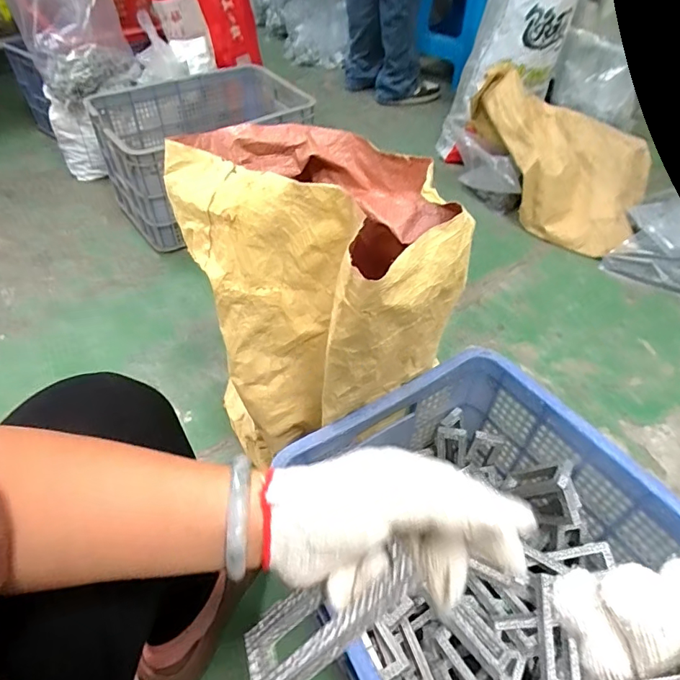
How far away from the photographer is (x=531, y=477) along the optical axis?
2.113 ft

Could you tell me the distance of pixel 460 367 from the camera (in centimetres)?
63.7

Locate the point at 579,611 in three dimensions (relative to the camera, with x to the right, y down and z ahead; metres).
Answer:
(0.109, 0.124, 0.217)

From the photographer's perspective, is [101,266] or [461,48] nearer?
[101,266]

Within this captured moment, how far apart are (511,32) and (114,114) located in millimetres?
1177

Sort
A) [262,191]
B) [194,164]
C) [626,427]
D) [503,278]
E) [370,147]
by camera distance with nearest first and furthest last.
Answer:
[262,191]
[194,164]
[370,147]
[626,427]
[503,278]

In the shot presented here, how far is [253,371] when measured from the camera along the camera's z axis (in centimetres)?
60.4

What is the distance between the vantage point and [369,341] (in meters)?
0.437

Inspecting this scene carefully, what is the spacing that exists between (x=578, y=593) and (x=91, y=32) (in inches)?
75.82

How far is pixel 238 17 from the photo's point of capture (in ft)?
5.138

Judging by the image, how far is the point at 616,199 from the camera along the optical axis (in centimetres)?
125.4

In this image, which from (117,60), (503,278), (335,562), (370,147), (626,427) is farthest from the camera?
(117,60)

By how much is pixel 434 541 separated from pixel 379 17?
6.762ft

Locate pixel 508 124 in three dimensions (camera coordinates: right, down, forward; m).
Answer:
(0.458, -0.586, 1.298)

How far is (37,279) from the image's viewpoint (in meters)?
1.210

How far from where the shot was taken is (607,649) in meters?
0.208

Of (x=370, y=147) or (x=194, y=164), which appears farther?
(x=370, y=147)

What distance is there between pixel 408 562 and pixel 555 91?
202.5 cm

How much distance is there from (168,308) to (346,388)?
786 mm

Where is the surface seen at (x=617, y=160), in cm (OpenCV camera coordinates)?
(74.5, -48.0, 127.7)

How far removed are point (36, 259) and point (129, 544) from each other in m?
1.292

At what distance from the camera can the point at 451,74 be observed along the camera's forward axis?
204.5 cm

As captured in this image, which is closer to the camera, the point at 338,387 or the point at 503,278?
the point at 338,387
